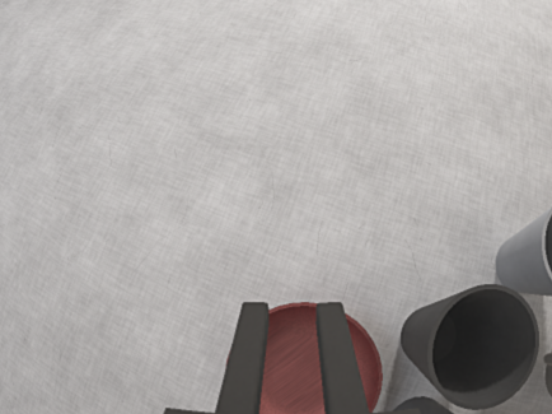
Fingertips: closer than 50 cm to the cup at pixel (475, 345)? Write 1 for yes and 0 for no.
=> 1
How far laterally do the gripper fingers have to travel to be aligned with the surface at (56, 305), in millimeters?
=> Left 240 mm
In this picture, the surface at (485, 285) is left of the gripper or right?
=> Right
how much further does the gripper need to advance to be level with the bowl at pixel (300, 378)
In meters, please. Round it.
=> About 0.12 m
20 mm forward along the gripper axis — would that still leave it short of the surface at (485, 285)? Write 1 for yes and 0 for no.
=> 1
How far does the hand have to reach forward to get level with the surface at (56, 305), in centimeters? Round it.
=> About 16 cm
